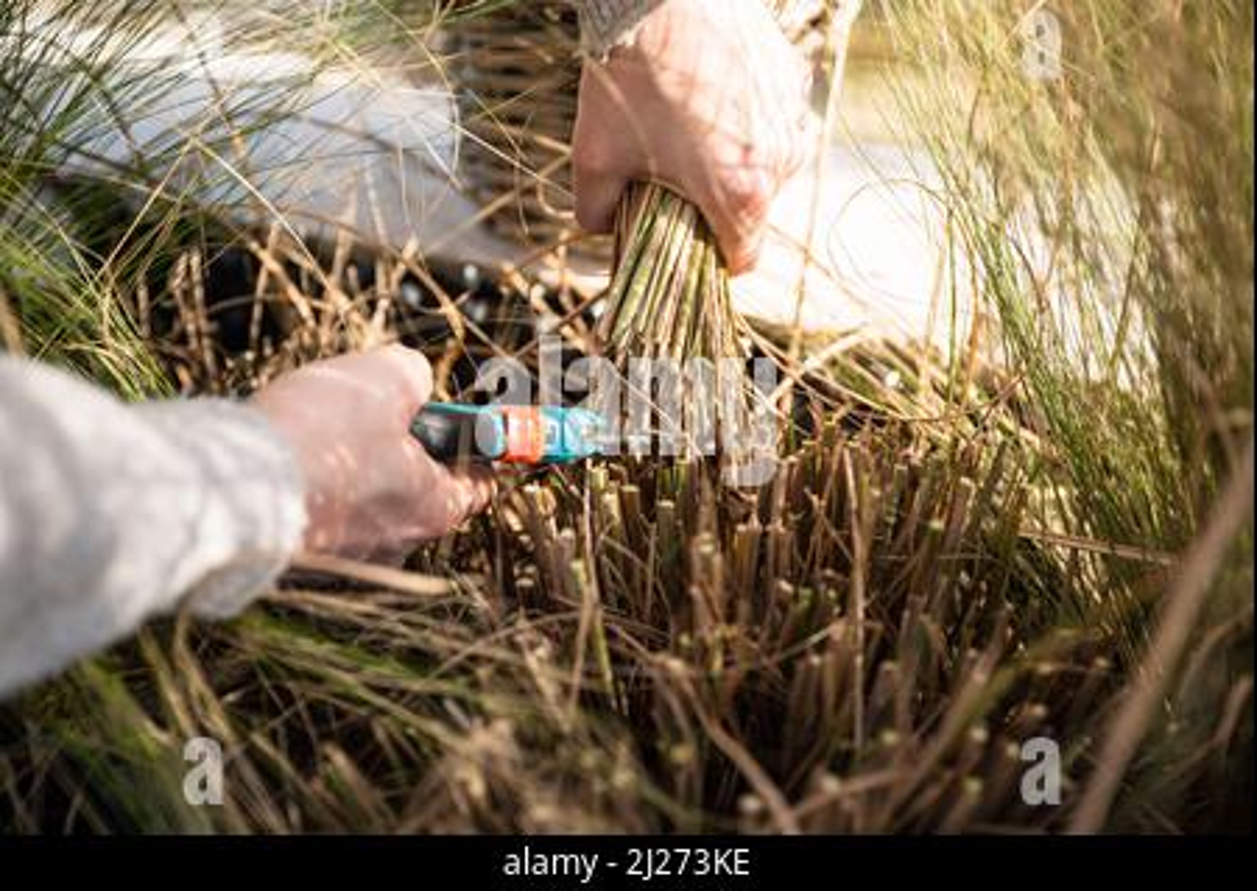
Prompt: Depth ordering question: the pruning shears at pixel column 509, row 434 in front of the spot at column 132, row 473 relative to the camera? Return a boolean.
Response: False

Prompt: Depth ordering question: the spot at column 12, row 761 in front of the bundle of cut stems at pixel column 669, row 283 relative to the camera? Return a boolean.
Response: True

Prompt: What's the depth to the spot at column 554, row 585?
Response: Around 111.8 cm.

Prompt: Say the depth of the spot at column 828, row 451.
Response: 118.0 cm or so.

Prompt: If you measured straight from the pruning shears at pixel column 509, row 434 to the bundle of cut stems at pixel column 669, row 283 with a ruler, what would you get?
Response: Looks like 13.9 cm.

